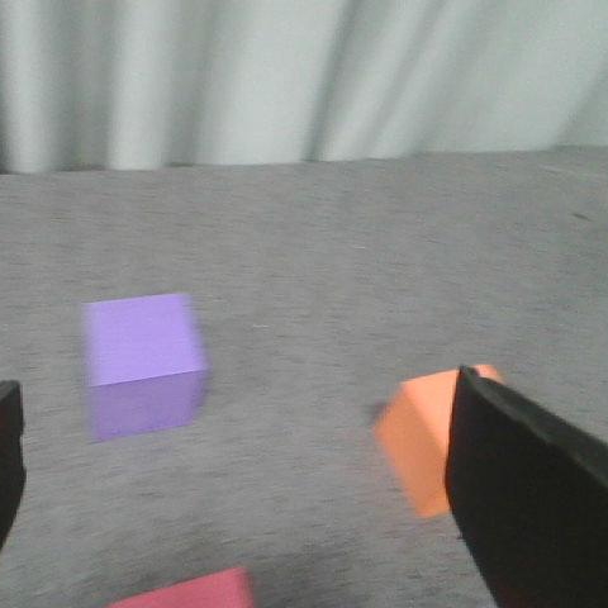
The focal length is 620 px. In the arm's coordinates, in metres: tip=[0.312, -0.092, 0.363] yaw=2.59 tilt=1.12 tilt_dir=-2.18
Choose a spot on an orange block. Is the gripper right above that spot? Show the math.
Orange block: pixel (424, 437)
Going straight down, the gripper lands: below the picture
Offset right in the picture ~ 0.142 m
Offset up in the picture ~ 0.126 m
Picture right, in the arm's axes = (cos(yaw), sin(yaw)) = (cos(2.59), sin(2.59)) = (-0.852, 0.524)
Picture up, in the arm's axes = (-sin(yaw), cos(yaw)) = (-0.524, -0.852)
Move = offset right * picture right + offset up * picture up = 0.142 * (-0.852, 0.524) + 0.126 * (-0.524, -0.852) = (-0.187, -0.033) m
New position = tip + move = (0.312, -0.092) + (-0.187, -0.033) = (0.125, -0.125) m
Distance to move = sqrt((-0.187)**2 + (-0.033)**2) = 0.190 m
Lined up (within 0.02 m)? 0.190 >= 0.02, so no
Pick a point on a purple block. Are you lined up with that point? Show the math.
Purple block: pixel (142, 362)
Going straight down, the gripper lands: below the picture
Offset right in the picture ~ -0.023 m
Offset up in the picture ~ 0.149 m
Picture right, in the arm's axes = (cos(yaw), sin(yaw)) = (cos(2.59), sin(2.59)) = (-0.852, 0.524)
Picture up, in the arm's axes = (-sin(yaw), cos(yaw)) = (-0.524, -0.852)
Move = offset right * picture right + offset up * picture up = -0.023 * (-0.852, 0.524) + 0.149 * (-0.524, -0.852) = (-0.058, -0.139) m
New position = tip + move = (0.312, -0.092) + (-0.058, -0.139) = (0.254, -0.231) m
Distance to move = sqrt((-0.058)**2 + (-0.139)**2) = 0.151 m
Lined up (within 0.02 m)? 0.151 >= 0.02, so no
